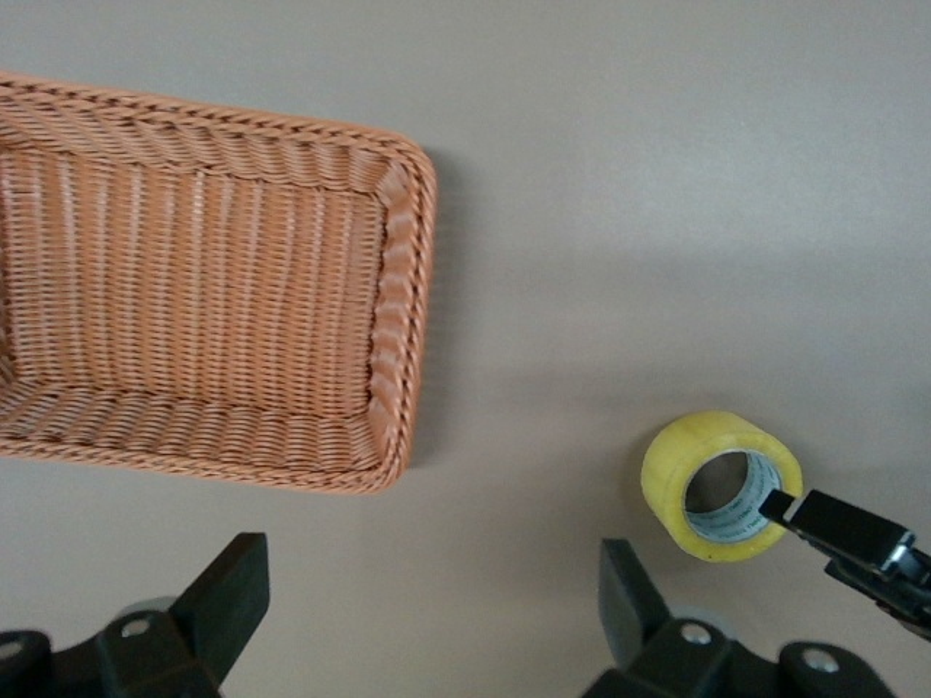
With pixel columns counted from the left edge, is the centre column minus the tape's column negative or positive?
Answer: negative
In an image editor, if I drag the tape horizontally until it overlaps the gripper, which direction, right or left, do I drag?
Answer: left
